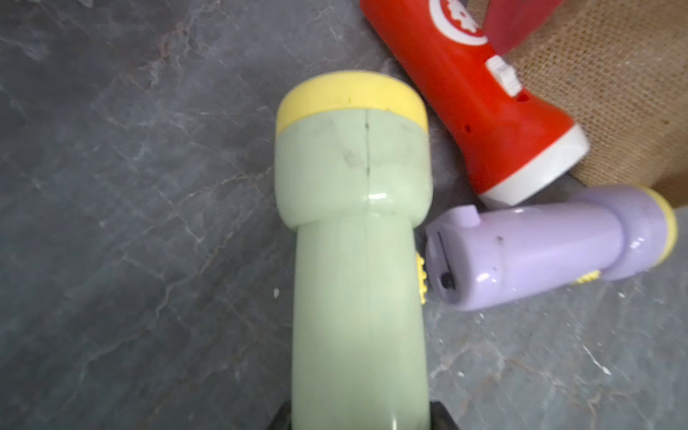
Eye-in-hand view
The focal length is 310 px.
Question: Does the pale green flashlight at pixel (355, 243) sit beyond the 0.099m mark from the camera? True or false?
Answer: false

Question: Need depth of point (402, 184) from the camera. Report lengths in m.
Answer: 0.079m from the camera.

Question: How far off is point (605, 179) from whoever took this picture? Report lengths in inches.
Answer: Maybe 7.4in.

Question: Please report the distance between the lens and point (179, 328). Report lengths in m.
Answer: Looks like 0.103m.

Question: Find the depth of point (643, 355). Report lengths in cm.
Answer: 17.8cm or so.

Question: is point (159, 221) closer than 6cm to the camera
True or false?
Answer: false

